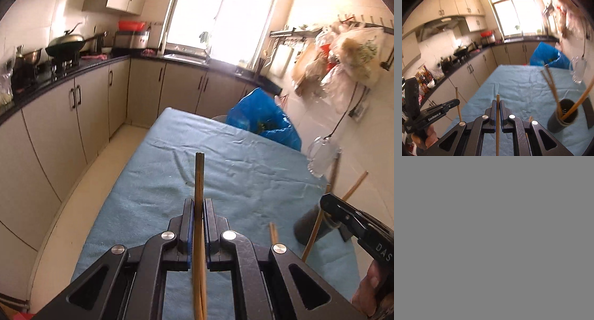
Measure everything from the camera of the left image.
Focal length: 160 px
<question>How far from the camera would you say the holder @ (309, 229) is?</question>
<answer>It's about 26.2 cm away.</answer>
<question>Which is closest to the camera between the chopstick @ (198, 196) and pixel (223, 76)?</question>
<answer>The chopstick @ (198, 196) is closer.</answer>
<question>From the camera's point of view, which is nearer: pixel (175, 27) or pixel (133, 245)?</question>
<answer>Pixel (133, 245), I think.</answer>
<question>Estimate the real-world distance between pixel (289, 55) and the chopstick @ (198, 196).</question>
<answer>About 166.4 cm.</answer>
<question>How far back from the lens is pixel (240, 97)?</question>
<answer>Approximately 139.5 cm.</answer>
